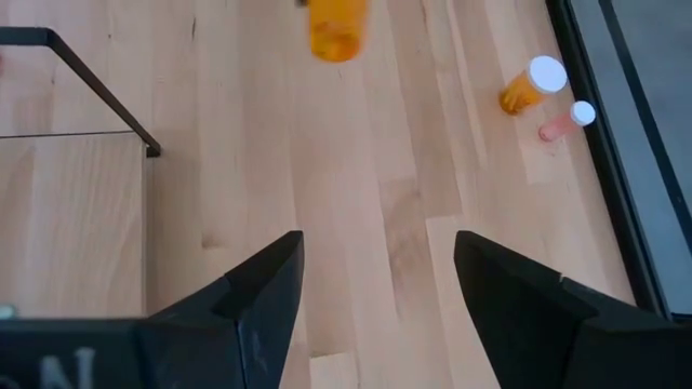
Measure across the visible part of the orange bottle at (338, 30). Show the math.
Physical size ≈ 3.5 cm
Edges: (309, 30), (363, 30)
Size in the image = 363 - 309 = 54 px
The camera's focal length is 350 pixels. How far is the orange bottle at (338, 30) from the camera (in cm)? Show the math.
Distance = focal length × physical size / size in the image = 350 × 3.5 / 54 = 22.7 cm
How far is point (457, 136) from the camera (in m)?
0.42
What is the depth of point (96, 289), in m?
0.28
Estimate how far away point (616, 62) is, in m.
1.62
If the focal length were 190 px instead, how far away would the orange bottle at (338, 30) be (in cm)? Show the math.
Distance = focal length × physical size / size in the image = 190 × 3.5 / 54 = 12.3 cm
